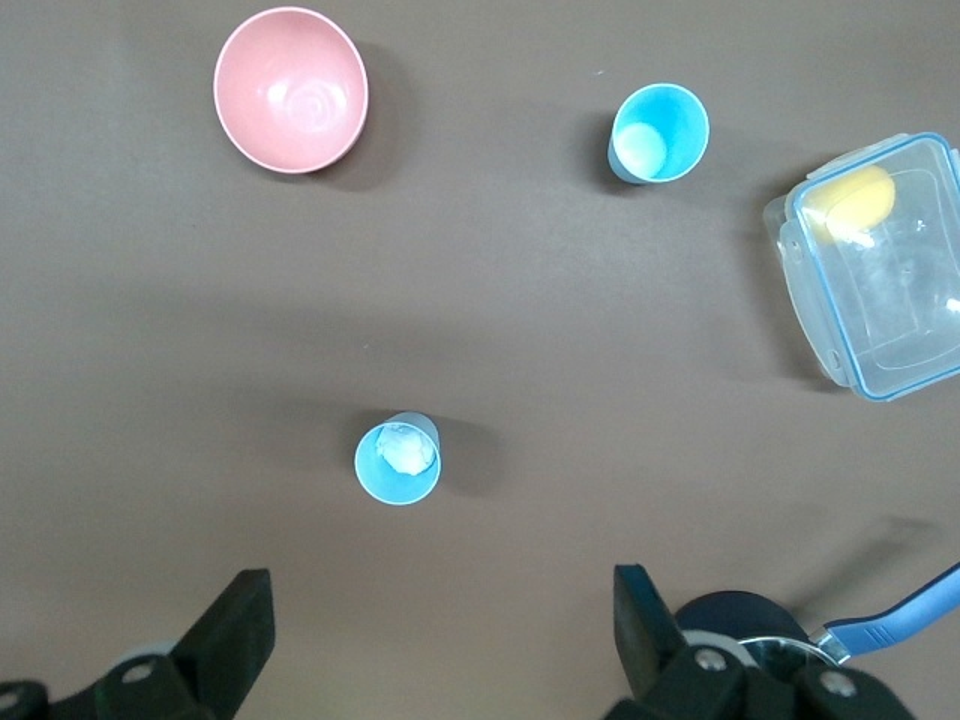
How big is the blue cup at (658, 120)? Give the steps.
Actual span ≈ 8.2 cm
Edge pixels: (658, 84), (658, 182)
Apparent span = 182 - 84 = 98 px
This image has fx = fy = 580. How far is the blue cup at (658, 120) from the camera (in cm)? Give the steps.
Distance = focal length * actual span / apparent span = 580 * 8.2 / 98 = 48.5 cm
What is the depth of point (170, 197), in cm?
56.5
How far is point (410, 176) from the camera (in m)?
0.552
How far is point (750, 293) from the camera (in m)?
0.553
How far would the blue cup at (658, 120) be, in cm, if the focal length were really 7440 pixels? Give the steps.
Distance = focal length * actual span / apparent span = 7440 * 8.2 / 98 = 622.5 cm
